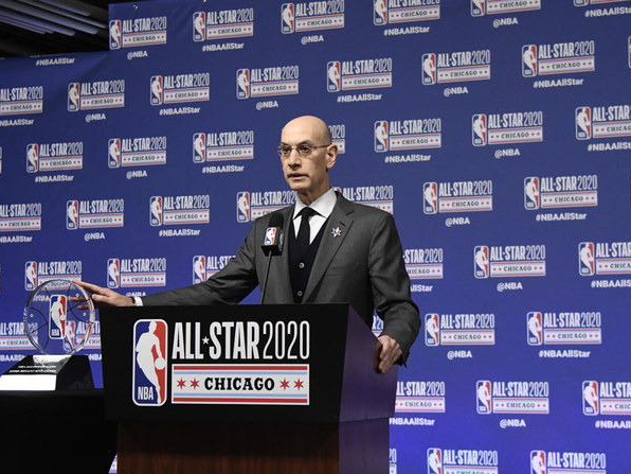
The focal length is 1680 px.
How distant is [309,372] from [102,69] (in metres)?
8.49

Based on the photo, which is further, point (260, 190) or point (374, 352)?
point (260, 190)

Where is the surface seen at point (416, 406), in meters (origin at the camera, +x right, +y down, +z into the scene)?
(0.61, 1.03, 10.19)

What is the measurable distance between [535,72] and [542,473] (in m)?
2.44

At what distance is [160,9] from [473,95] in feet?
8.23

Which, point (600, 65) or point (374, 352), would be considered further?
point (600, 65)

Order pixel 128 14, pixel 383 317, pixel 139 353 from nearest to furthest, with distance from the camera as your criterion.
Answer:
pixel 139 353 < pixel 383 317 < pixel 128 14

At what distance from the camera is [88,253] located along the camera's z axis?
11644 mm

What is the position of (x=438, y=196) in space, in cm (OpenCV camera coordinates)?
(77, -25, 1041)

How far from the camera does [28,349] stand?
11.6 metres

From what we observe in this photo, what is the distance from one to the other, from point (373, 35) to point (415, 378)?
7.46 feet

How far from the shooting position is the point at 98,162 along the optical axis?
38.6 ft

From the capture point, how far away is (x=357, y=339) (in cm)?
379

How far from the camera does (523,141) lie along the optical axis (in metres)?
10.2

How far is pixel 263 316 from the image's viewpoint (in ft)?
12.1

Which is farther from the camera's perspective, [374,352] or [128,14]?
[128,14]

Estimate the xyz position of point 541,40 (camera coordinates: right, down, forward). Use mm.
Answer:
(1389, -1204, 10316)

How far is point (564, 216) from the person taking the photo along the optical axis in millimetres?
9973

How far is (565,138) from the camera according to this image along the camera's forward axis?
33.1 feet

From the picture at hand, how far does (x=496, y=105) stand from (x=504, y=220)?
2.43ft

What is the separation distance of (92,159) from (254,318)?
27.0 ft

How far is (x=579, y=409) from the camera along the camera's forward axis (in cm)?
965

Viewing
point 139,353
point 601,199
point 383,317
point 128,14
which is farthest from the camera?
point 128,14
